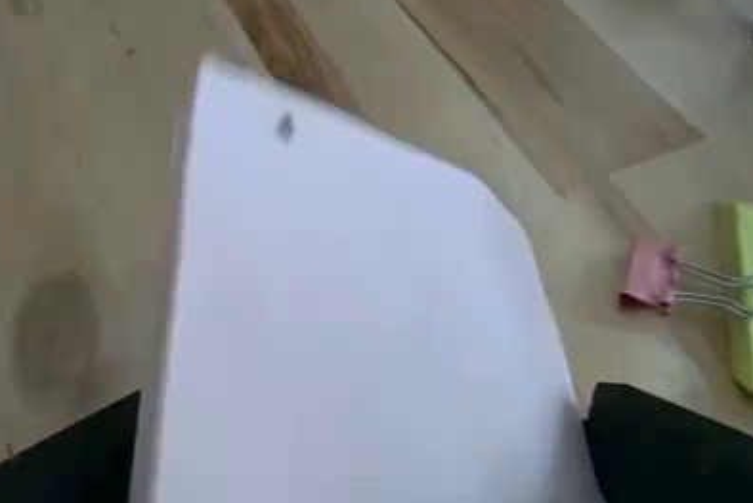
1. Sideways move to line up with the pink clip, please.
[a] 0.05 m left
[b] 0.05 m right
b
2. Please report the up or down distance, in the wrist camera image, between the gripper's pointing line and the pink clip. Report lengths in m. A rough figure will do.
0.02 m up
